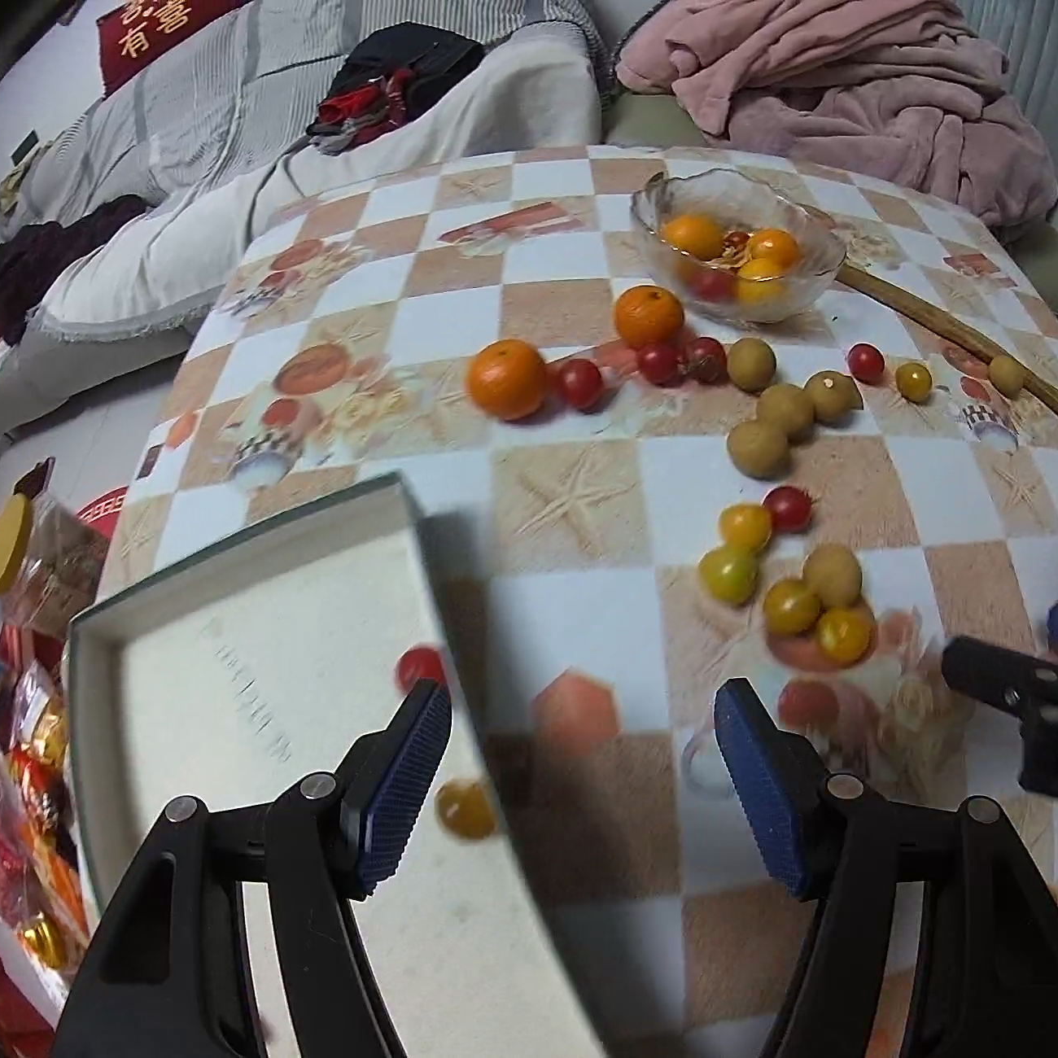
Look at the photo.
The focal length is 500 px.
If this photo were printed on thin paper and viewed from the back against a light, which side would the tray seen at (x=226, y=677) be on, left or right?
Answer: right
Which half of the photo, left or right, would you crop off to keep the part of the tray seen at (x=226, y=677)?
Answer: right
